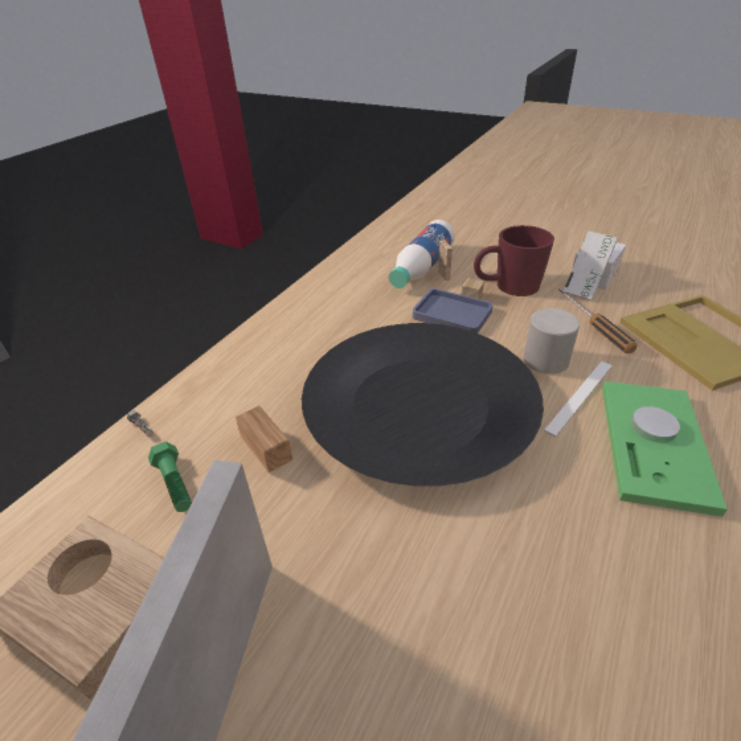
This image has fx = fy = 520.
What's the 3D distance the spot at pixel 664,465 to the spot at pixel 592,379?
14.0 cm
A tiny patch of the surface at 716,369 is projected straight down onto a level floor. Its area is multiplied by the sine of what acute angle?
90 degrees
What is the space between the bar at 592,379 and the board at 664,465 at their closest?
0.6 cm
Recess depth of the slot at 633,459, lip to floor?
1.0 cm
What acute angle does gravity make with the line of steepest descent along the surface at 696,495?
90 degrees
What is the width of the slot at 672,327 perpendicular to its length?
3.3 cm
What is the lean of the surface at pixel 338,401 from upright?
72 degrees
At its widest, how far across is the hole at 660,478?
1.4 cm
